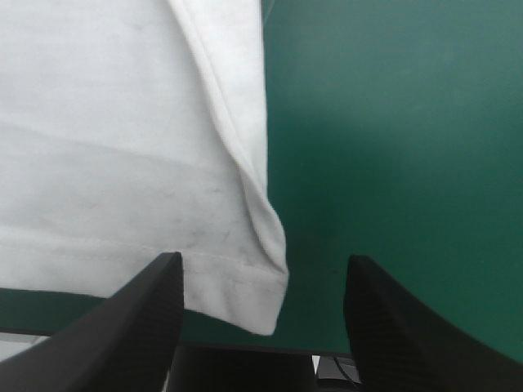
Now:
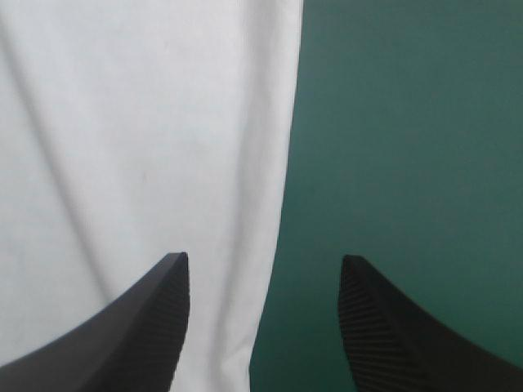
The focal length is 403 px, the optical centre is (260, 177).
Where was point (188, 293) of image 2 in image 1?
on the gripper
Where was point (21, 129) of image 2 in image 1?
out of view
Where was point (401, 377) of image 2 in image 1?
on the gripper
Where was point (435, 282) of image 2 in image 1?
out of view
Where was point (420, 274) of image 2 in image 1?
out of view
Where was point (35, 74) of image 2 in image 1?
out of view
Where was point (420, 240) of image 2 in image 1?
out of view
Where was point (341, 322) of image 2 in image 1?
on the gripper
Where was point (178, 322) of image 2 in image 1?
on the gripper
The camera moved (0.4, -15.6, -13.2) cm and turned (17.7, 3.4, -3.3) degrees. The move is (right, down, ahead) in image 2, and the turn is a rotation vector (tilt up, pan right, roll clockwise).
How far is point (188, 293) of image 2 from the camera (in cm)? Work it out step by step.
In image 1: it moves with the camera, so can't triangulate
Estimated depth ~ 11.9 cm
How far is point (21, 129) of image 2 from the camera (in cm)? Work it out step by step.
In image 1: out of view, so can't triangulate
Estimated depth ~ 21.3 cm
